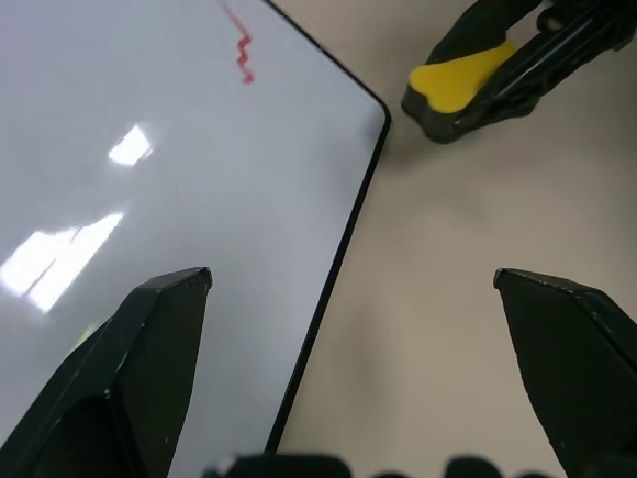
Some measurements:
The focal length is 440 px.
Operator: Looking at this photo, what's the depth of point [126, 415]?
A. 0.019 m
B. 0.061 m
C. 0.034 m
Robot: B. 0.061 m
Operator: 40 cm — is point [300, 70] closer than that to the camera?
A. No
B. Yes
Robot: B. Yes
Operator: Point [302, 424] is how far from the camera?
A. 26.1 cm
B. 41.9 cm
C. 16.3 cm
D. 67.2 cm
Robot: C. 16.3 cm
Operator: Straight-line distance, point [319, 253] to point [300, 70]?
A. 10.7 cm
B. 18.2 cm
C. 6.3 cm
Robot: A. 10.7 cm
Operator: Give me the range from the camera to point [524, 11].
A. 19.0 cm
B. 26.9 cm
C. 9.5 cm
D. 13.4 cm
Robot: A. 19.0 cm
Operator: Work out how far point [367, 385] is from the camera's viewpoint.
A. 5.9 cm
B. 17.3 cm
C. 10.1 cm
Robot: B. 17.3 cm
